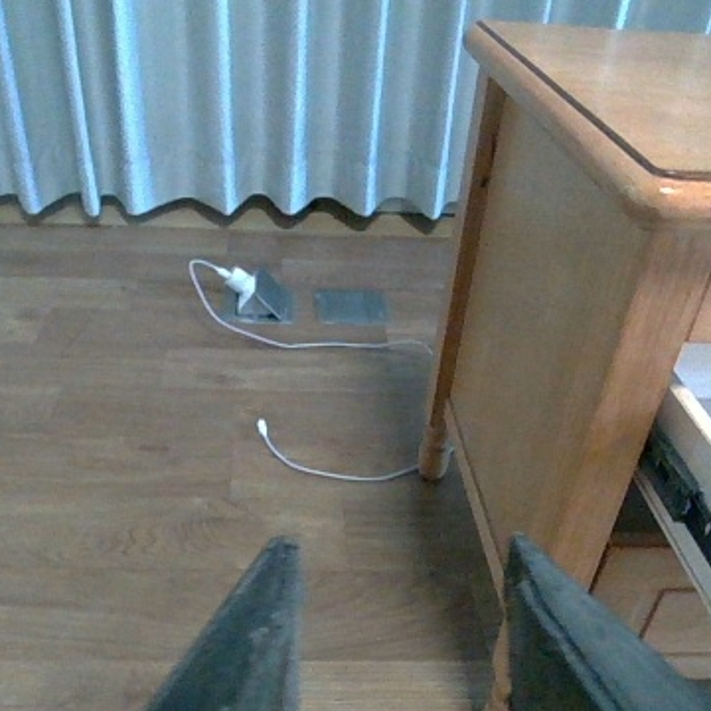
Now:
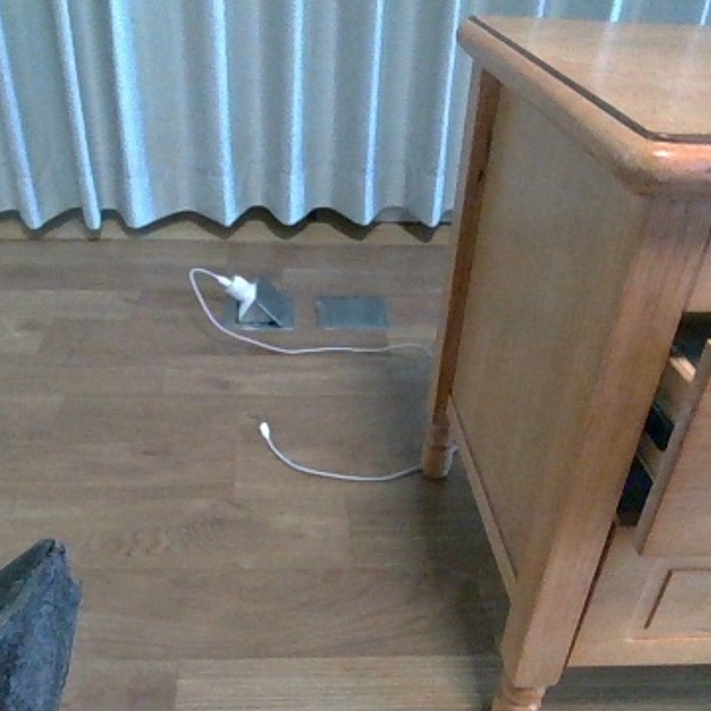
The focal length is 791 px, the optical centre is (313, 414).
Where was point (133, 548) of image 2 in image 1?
[129, 546]
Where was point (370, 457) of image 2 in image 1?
[366, 456]
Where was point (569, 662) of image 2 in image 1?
hidden
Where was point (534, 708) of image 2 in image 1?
out of view
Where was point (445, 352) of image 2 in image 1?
[444, 356]
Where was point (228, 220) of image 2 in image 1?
[228, 208]
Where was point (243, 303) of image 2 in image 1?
[242, 295]
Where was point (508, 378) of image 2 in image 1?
[507, 391]
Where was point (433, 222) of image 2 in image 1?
[435, 214]
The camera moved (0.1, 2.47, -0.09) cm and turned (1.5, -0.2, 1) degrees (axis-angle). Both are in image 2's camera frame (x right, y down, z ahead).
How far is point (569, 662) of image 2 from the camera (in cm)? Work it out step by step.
Same point in image 1: hidden, so can't triangulate
Depth by eye ≈ 60.1 cm
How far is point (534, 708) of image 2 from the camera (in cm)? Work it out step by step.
Same point in image 1: out of view, so can't triangulate
Depth by eye ≈ 64.2 cm
